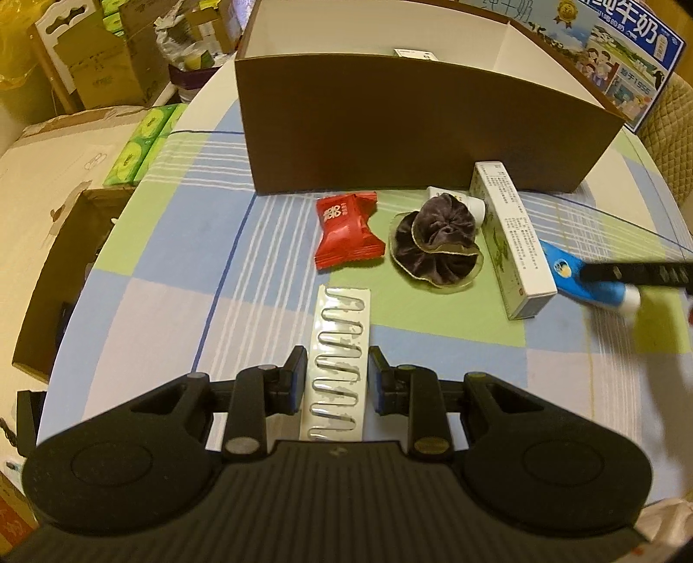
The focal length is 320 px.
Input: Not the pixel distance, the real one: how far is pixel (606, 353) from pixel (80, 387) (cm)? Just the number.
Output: 41.4
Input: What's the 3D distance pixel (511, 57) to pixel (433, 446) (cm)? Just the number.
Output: 49.4
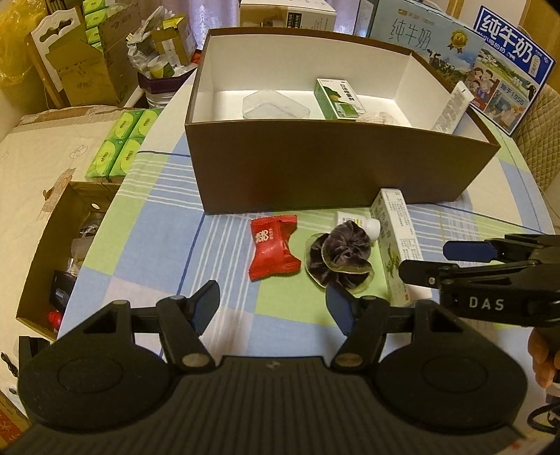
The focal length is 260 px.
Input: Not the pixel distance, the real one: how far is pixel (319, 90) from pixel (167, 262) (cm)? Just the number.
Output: 34.0
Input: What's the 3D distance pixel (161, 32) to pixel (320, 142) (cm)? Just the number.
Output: 94.4
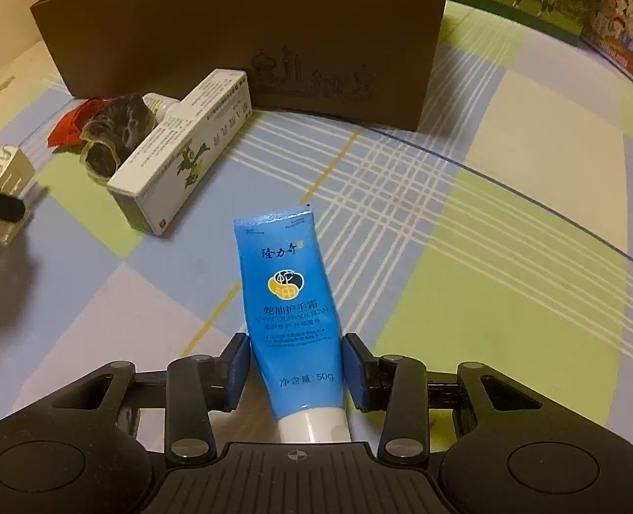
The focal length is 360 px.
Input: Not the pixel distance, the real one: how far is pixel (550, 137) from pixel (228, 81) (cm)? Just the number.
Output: 26.3
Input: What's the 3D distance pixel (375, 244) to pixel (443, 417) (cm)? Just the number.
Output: 10.1
